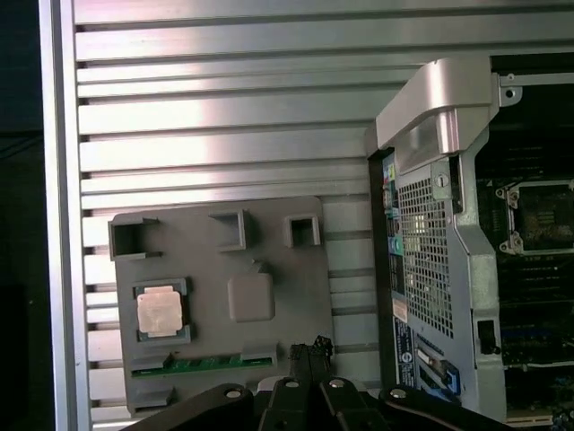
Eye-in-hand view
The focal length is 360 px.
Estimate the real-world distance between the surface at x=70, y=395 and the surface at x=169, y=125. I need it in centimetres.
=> 30.3 cm
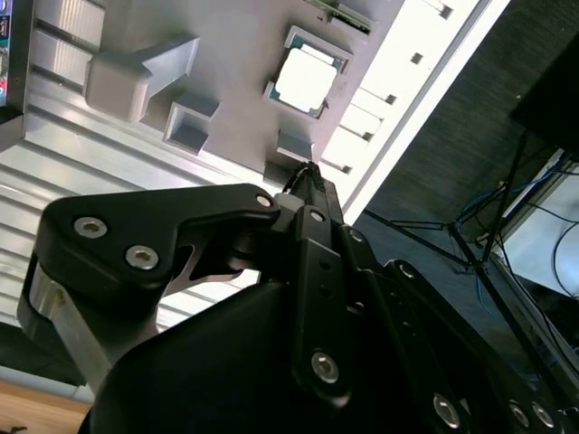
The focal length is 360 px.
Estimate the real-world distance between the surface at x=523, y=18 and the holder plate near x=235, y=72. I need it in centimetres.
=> 108.4 cm
